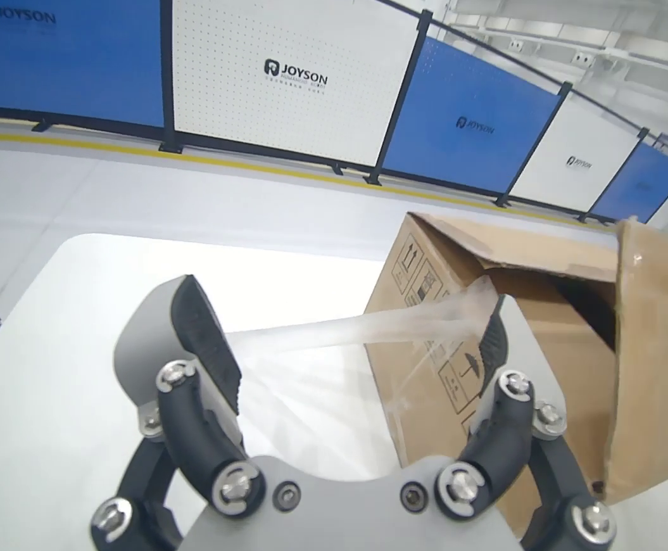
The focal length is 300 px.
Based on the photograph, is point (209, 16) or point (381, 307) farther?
point (209, 16)

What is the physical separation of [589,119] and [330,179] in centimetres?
250.1

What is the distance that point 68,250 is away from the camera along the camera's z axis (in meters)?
0.367

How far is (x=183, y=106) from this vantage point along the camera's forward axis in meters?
1.954

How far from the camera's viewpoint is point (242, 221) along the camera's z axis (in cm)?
168.0

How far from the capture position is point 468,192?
9.502 feet

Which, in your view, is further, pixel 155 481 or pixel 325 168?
pixel 325 168

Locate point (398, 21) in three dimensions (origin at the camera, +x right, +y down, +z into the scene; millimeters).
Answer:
(403, -1619, 1876)

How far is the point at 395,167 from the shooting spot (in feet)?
8.336

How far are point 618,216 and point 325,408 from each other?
5092 mm

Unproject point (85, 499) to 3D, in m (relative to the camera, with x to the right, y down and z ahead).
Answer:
(-0.174, 0.155, 0.200)

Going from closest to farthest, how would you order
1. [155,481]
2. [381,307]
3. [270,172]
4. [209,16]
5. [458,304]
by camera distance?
[155,481]
[458,304]
[381,307]
[209,16]
[270,172]

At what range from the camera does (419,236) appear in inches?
10.15

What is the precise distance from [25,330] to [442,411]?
379 mm

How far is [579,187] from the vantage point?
3142 millimetres

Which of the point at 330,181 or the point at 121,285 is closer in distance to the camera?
the point at 121,285

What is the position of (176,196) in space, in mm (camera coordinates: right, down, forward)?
(-863, -432, 1689)

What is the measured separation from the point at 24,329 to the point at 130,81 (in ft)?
6.944

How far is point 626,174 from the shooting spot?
10.329 ft

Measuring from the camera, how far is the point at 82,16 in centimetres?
152.2

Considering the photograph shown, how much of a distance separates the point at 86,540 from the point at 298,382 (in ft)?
0.615

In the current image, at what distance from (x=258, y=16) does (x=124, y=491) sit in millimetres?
2299

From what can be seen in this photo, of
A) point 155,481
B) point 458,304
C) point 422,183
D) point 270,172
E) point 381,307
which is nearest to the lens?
point 155,481
